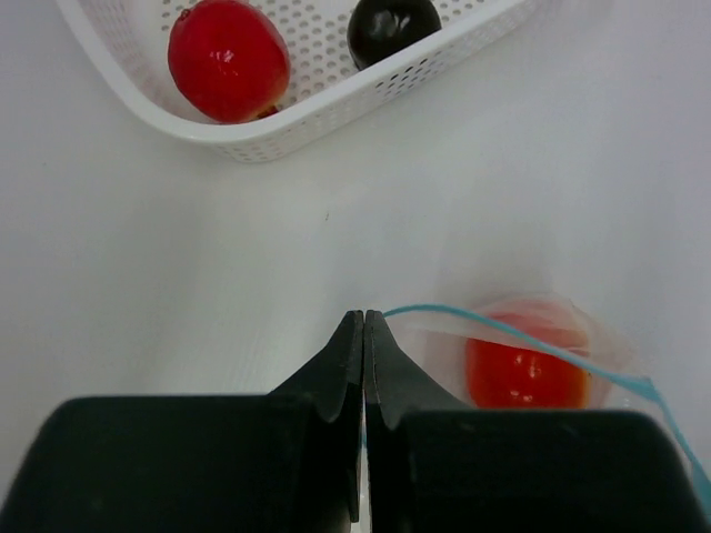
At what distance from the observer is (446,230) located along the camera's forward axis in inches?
12.51

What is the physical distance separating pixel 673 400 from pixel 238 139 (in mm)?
334

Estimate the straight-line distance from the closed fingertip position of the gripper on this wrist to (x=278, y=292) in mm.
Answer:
166

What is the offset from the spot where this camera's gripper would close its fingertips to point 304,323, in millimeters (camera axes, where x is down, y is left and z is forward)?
(20, 40, 152)

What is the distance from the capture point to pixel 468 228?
1.045 ft

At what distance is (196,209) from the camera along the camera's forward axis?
1.029 feet

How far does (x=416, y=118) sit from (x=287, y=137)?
108mm

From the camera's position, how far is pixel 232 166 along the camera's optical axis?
32.1cm

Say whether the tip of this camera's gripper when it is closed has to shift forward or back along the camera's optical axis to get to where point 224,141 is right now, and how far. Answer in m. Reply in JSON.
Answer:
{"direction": "forward", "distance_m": 0.085}

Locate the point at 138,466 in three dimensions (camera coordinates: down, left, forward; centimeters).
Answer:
(1.5, 1.6, 3.1)

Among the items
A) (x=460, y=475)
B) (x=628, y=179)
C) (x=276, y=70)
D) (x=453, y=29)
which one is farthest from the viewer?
(x=628, y=179)

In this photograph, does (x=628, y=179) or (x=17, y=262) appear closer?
(x=17, y=262)

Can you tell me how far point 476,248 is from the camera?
0.316 meters

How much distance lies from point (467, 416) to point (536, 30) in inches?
15.92

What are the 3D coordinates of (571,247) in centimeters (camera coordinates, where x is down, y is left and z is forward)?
(-1.5, -15.5, 31.9)

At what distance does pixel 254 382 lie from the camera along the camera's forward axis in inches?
11.50

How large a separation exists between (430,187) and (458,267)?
0.063 meters

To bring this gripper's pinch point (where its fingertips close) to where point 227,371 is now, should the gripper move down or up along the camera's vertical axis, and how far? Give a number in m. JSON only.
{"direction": "down", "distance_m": 0.051}

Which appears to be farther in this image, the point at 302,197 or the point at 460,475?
the point at 302,197

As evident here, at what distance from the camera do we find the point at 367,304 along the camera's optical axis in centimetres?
30.5

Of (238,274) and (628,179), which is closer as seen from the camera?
(238,274)

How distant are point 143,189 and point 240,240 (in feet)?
0.269

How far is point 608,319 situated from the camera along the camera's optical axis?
0.309 m

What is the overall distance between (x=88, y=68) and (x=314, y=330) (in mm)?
269

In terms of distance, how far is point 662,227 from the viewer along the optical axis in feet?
1.064

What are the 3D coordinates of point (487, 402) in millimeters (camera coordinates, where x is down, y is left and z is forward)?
(80, -75, 256)

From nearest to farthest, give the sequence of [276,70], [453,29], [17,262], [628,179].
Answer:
[453,29] → [276,70] → [17,262] → [628,179]
